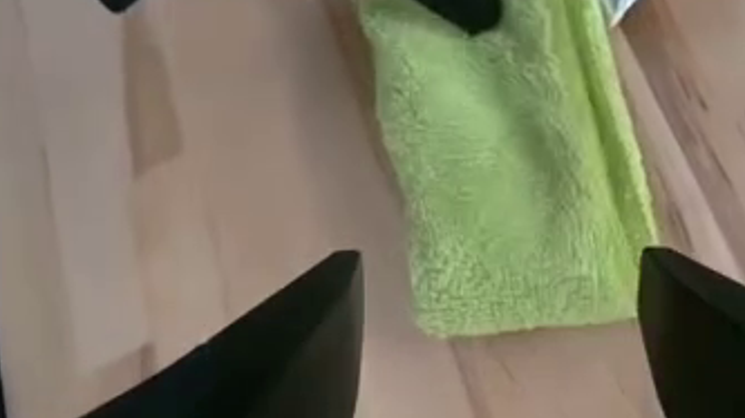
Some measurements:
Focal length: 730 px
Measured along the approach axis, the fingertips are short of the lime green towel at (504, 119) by 12 centimetres.
